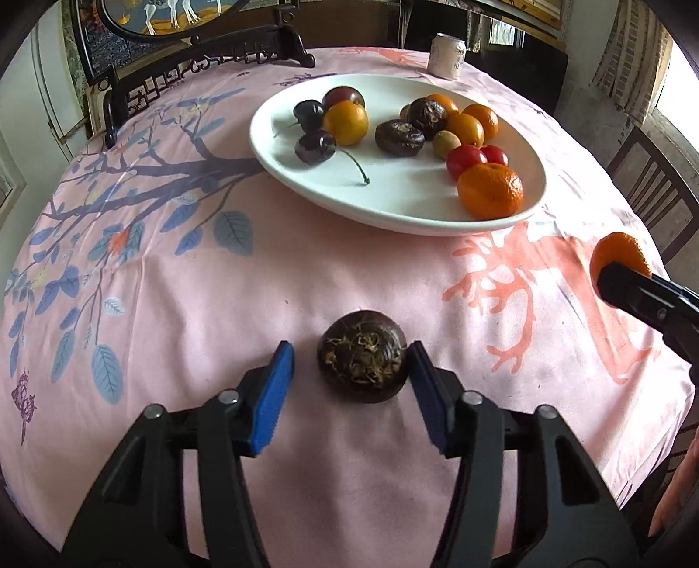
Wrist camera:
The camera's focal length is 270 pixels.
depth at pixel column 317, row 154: 17.3 centimetres
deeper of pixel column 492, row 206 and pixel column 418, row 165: Pixel column 418, row 165
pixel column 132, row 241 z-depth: 15.7 centimetres
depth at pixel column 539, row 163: 17.8 centimetres
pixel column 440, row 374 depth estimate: 9.0 centimetres
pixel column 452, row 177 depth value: 18.5 centimetres
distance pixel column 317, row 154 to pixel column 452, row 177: 10.2 centimetres
